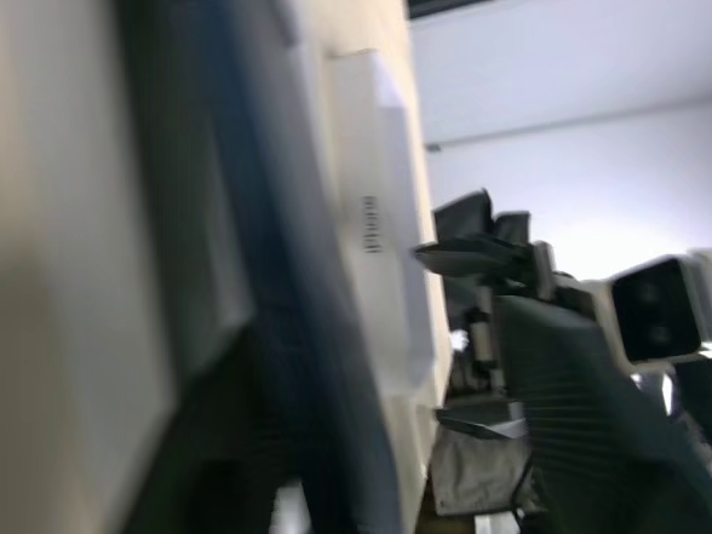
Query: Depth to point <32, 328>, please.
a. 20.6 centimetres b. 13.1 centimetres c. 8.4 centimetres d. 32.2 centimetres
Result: c.
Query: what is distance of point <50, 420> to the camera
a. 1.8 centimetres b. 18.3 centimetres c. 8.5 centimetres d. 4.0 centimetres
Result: c.
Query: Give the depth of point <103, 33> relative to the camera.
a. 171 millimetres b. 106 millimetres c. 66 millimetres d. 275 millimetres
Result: b.
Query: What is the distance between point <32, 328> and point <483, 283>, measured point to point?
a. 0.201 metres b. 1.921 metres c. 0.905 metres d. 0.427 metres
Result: a.
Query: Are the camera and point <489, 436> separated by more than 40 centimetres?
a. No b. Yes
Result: a.
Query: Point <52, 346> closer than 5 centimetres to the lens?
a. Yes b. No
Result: b.
